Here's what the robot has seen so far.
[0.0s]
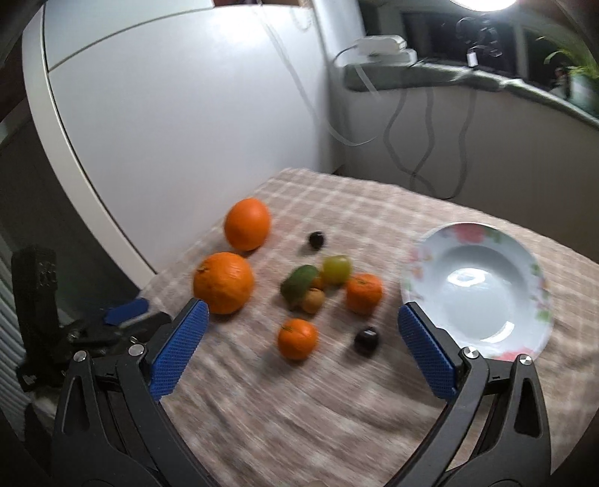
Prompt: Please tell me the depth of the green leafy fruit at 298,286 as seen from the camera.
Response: 0.229 metres

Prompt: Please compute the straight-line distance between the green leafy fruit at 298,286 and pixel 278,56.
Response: 0.485 metres

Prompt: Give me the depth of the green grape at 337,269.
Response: 0.240 metres

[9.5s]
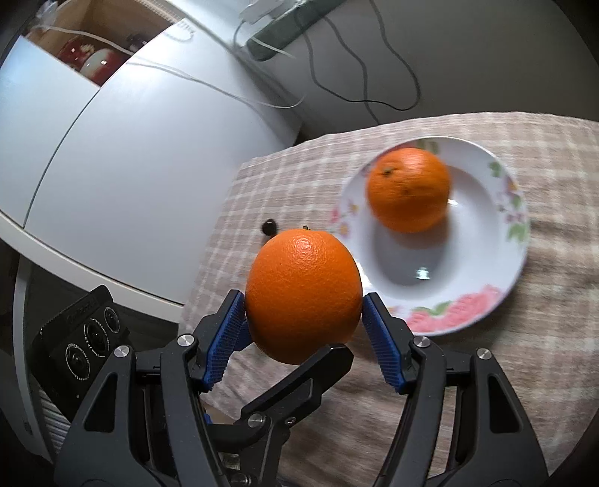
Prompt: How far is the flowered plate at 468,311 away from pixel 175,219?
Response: 0.487 metres

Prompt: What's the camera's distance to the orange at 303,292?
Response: 0.098 metres

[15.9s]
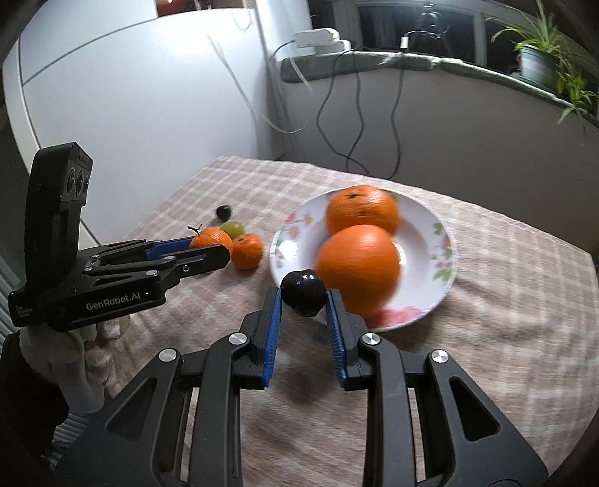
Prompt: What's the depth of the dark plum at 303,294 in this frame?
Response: 0.118 metres

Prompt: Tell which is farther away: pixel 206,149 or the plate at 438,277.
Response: pixel 206,149

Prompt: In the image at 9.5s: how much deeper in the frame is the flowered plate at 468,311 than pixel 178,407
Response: 0.071 metres

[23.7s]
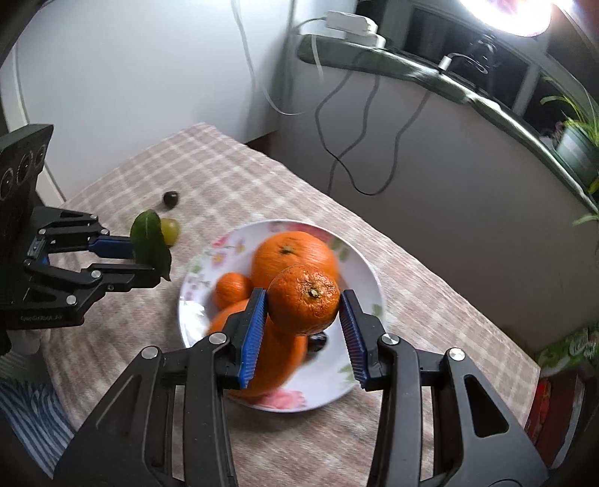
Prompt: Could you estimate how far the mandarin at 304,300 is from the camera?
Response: 0.105 metres

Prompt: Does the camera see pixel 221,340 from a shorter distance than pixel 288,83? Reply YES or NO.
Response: YES

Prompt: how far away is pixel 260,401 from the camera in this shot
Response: 0.133 metres

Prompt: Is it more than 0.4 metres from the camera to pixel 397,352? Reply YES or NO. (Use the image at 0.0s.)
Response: NO

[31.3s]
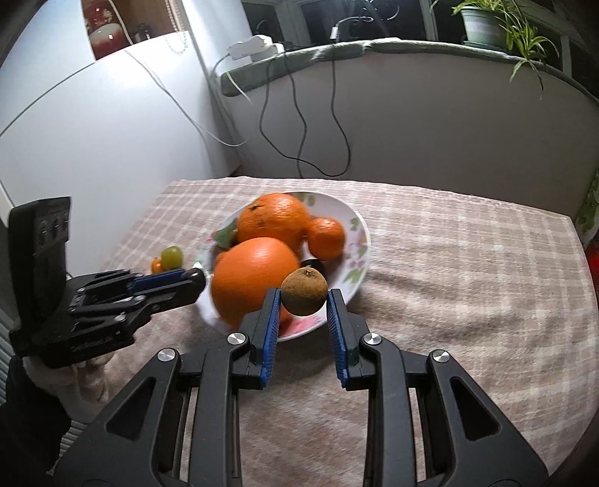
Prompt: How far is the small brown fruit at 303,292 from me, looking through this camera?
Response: 0.113 metres

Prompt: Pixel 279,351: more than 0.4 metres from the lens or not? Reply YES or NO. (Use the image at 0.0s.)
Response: NO

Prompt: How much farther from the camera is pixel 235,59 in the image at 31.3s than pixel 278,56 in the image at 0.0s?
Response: 0.098 metres

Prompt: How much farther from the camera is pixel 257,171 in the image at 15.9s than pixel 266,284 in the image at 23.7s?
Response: 0.244 metres

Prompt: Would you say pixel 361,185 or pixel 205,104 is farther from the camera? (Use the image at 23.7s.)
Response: pixel 361,185

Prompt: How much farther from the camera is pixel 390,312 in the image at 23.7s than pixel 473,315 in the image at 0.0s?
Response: 0.051 metres

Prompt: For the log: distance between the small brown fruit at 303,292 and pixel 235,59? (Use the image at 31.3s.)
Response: 0.681 metres

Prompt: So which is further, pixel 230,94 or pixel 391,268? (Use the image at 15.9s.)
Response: pixel 230,94

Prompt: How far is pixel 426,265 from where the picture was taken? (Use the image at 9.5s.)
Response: 0.170 metres

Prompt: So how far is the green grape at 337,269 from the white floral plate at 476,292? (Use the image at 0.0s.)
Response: 0.157 metres

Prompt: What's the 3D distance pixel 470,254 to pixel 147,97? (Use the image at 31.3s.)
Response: 0.690 metres

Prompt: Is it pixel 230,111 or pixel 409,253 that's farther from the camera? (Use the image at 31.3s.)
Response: pixel 230,111

